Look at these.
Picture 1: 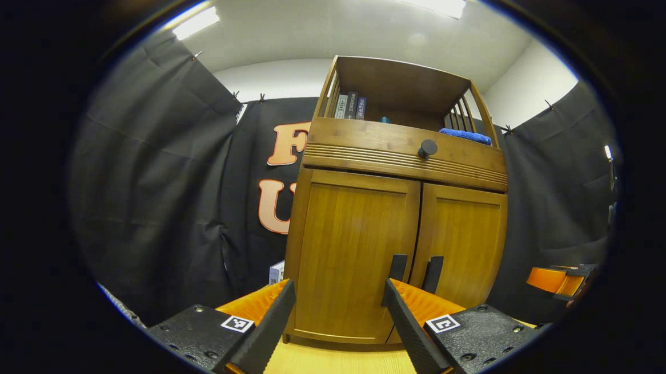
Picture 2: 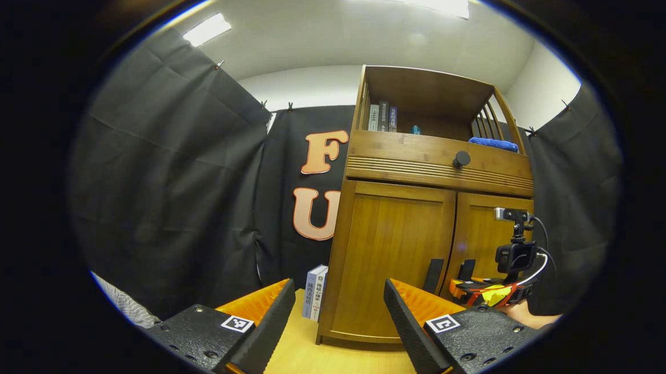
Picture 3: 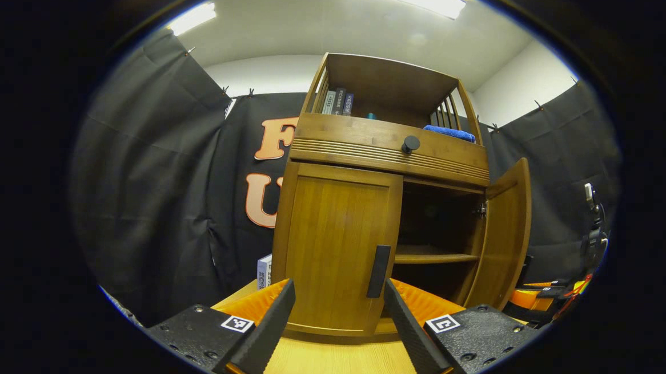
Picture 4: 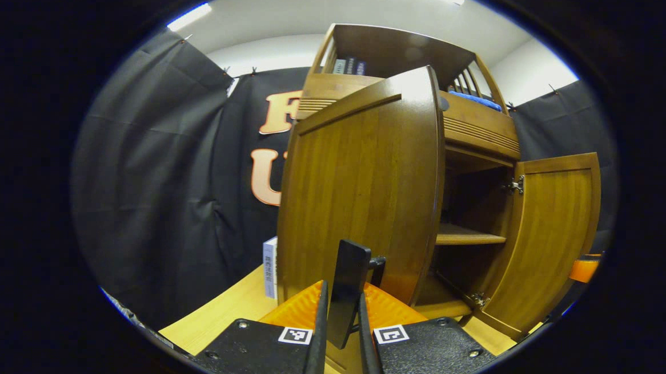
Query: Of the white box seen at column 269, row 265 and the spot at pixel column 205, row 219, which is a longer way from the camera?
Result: spot at pixel column 205, row 219
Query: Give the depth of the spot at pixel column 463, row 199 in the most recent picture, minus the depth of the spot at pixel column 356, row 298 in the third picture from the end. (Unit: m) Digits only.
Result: 0.169
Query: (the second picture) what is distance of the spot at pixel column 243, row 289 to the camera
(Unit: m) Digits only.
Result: 0.822
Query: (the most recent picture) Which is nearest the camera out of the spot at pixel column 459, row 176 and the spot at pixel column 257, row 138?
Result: spot at pixel column 459, row 176
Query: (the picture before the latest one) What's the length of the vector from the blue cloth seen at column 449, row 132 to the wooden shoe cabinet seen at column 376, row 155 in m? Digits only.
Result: 0.261
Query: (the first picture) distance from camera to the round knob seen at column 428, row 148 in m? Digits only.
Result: 0.345
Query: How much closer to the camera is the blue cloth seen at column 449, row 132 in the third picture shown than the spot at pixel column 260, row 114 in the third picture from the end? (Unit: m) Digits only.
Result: 0.696
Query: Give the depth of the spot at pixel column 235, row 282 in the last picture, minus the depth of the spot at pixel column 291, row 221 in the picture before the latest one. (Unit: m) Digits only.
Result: 0.485
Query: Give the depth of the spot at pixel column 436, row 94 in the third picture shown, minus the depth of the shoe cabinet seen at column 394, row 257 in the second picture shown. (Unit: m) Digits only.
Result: 0.281
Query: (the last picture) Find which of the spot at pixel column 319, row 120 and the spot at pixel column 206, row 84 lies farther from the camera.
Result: spot at pixel column 206, row 84
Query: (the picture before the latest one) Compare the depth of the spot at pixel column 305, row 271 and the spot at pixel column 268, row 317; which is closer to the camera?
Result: spot at pixel column 268, row 317
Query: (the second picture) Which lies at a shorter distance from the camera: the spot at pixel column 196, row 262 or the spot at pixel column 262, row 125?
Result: spot at pixel column 196, row 262
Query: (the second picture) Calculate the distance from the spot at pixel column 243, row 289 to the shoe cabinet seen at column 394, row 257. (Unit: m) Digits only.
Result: 0.948
